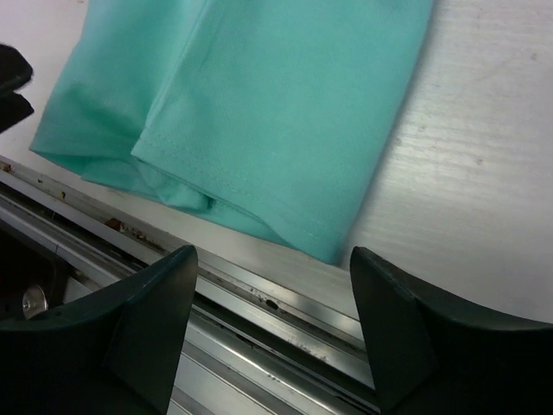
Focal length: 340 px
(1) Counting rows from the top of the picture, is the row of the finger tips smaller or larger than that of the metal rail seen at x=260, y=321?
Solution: smaller
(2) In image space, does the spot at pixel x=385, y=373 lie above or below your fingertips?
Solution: below
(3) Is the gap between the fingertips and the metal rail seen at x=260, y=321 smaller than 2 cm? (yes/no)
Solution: no
